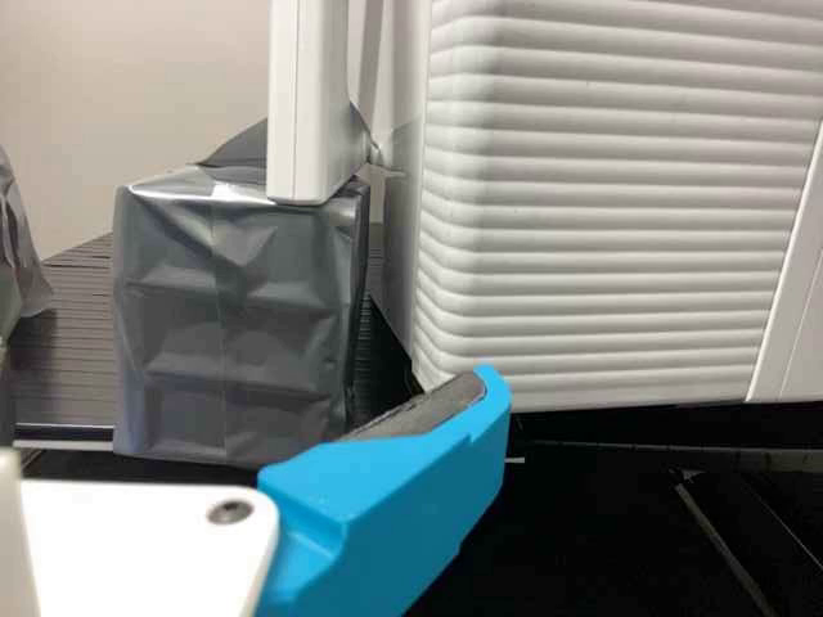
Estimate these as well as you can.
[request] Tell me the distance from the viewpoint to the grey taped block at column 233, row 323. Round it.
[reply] 21 cm
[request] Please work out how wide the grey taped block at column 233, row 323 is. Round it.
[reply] 9 cm
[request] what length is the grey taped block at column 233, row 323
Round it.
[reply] 14 cm
